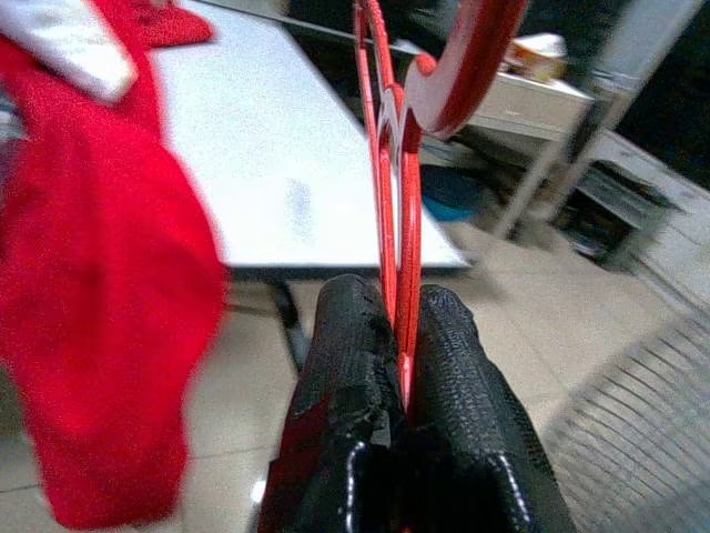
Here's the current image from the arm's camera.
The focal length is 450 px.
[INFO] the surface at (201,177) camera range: 35.7 centimetres
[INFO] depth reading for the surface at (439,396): 6.1 centimetres
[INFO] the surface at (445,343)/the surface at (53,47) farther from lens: The surface at (53,47)
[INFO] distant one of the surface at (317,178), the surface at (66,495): The surface at (317,178)
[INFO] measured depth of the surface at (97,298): 21.2 centimetres
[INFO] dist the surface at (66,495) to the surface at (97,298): 11.0 centimetres
